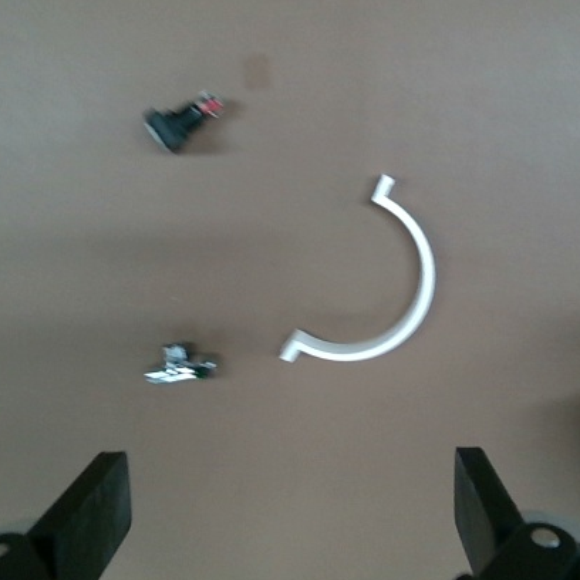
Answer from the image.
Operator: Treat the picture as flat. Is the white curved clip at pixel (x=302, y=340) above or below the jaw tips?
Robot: above
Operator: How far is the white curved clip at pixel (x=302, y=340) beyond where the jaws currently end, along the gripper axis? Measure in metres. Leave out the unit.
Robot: 0.348
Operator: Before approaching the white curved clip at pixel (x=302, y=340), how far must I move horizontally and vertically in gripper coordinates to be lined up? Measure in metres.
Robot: left 0.016, down 0.049
